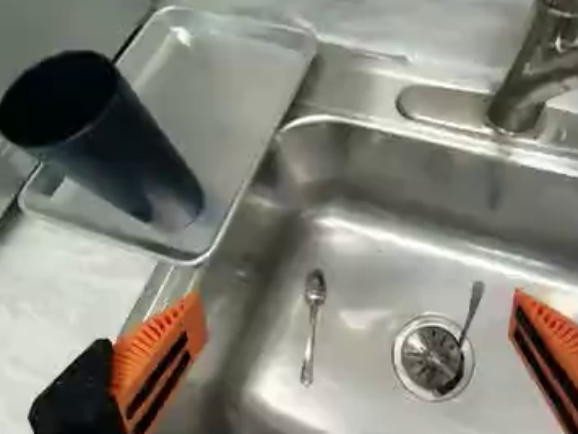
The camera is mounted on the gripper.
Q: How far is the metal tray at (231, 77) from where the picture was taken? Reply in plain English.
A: Around 0.516 m.
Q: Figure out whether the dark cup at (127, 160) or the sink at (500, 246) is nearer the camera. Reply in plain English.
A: The closer one is the dark cup.
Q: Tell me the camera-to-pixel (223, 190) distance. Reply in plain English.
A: About 0.442 m from the camera.
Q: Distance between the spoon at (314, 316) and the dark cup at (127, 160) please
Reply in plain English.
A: Somewhere around 0.351 m.
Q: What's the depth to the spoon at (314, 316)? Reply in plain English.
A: Maybe 0.570 m.
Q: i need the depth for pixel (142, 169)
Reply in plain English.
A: I'd estimate 0.336 m.
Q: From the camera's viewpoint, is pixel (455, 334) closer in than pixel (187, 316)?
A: No.
